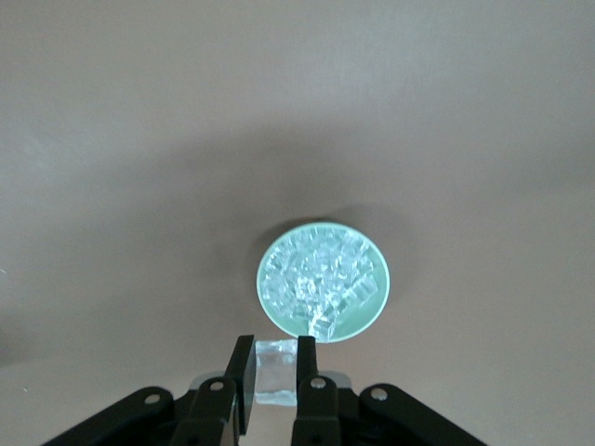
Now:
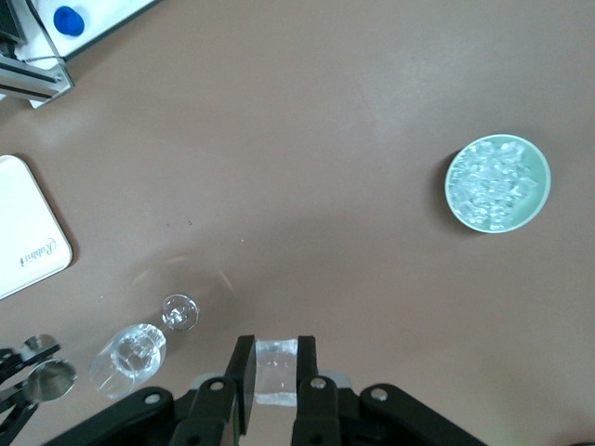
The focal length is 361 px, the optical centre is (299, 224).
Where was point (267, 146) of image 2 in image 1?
[36, 154]
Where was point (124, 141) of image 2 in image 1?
out of view
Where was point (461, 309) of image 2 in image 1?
hidden
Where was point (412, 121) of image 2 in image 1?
[242, 167]
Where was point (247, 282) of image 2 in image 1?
[9, 322]
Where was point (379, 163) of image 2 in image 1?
[192, 212]
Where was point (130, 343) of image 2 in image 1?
out of view
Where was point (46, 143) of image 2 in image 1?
out of view
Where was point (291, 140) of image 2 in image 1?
[72, 154]
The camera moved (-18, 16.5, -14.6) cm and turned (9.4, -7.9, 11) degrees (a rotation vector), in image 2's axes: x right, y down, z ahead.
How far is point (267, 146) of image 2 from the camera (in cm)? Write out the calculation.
Same point in image 1: (36, 154)
Lens distortion: small
Without the rotation = (36, 154) rotated by (-9.4, 7.9, -11) degrees = (105, 259)
Disparity in x = 105 - 267 = -162 px
Pixels from centre = 105 - 299 = -194 px
Depth = (focal length × move right - pixels from centre × move ahead) / disparity = (361 × (-18) - (-194) × (-14.6)) / (-162) = (-6498 - 2832.4) / (-162) = -9330.4 / (-162) = 57.6 cm
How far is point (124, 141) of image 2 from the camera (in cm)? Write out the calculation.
Same point in image 1: out of view, so can't triangulate
Depth ≈ 59.7 cm
